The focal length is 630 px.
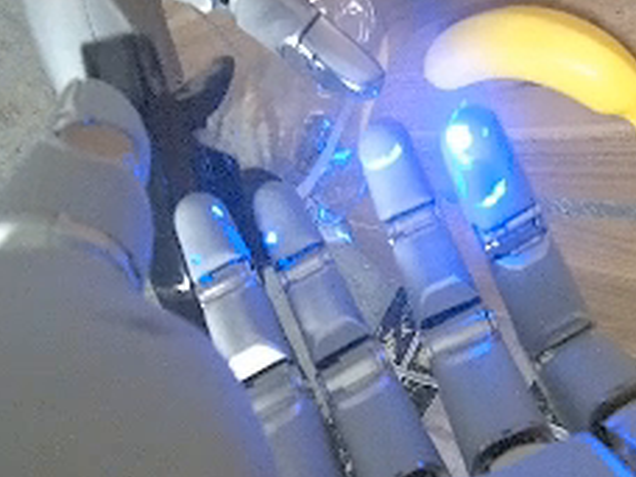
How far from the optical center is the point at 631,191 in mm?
423

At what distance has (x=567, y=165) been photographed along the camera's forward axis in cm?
45.6

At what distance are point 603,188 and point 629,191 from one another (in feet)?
0.08

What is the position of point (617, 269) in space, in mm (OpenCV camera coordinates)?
(265, 24, 522)

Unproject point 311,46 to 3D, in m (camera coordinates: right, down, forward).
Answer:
(-0.001, -0.060, 0.232)

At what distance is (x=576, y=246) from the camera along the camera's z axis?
1.779 feet

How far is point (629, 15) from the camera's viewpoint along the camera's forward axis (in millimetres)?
318

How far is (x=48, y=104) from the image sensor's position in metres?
0.84

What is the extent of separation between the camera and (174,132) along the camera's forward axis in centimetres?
28.7

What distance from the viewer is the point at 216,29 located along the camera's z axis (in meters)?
0.69

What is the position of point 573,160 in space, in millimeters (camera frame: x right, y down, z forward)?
(187, -52, 446)

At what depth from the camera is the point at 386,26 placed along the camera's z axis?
48.3cm

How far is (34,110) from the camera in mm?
831
